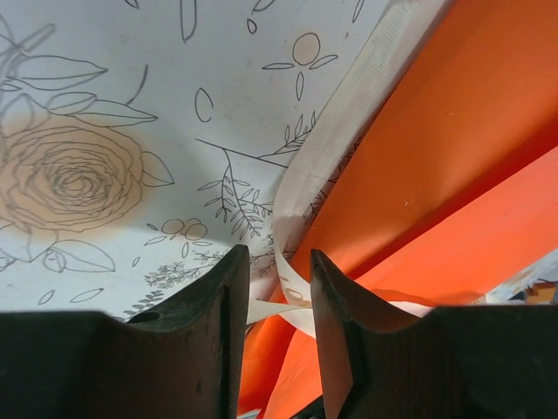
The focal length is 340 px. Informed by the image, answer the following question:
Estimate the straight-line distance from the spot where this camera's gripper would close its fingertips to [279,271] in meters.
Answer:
0.021

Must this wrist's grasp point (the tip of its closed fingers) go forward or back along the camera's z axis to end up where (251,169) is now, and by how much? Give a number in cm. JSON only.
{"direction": "back", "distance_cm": 2.7}

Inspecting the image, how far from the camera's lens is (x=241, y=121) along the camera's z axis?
0.106 m

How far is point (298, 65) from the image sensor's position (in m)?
0.101

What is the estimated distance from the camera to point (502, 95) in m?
0.129

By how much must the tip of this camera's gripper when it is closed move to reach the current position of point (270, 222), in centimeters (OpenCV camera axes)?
(-0.3, -1.4, 0.1)

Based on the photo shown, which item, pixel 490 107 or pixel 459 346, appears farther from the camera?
pixel 490 107

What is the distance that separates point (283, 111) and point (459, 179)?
93 mm

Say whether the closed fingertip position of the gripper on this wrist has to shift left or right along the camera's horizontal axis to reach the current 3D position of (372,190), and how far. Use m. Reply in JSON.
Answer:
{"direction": "right", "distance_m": 0.041}

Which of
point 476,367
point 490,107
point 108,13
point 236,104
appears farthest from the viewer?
point 490,107

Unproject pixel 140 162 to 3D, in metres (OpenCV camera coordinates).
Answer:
(-0.040, -0.014, 0.102)

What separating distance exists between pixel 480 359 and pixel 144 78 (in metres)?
0.088

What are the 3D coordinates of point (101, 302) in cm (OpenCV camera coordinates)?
(-7.2, 3.8, 14.1)

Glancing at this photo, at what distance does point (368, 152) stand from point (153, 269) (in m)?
0.099

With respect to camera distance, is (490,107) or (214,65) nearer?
(214,65)

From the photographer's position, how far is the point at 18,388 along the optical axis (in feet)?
0.110

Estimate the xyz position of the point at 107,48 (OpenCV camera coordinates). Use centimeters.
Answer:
(-3.8, -3.7, 7.7)

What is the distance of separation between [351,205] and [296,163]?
37 mm

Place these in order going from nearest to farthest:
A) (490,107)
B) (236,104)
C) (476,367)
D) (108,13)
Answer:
(476,367)
(108,13)
(236,104)
(490,107)

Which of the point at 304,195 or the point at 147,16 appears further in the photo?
the point at 304,195

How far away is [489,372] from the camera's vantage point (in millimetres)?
35

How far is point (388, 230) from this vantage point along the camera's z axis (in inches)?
6.51

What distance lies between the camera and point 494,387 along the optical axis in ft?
0.114

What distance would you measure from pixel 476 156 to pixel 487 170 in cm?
1.3

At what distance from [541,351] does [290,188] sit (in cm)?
11.2

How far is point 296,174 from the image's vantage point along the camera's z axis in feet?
0.439

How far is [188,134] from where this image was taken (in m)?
0.102
